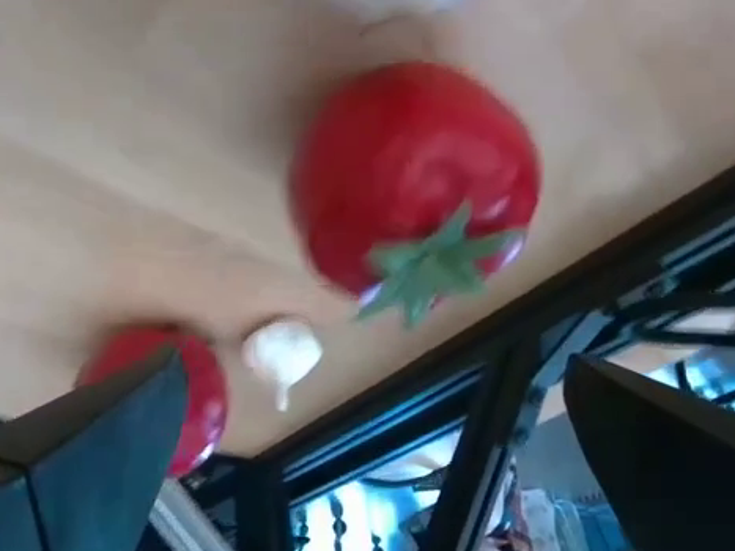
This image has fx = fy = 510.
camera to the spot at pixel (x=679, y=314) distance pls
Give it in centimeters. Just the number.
24.3
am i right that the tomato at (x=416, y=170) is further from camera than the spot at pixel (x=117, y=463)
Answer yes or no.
Yes.
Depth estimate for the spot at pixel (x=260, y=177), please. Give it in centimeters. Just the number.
17.5
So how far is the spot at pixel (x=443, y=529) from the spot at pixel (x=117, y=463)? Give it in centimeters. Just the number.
22.1
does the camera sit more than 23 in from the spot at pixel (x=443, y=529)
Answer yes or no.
No.
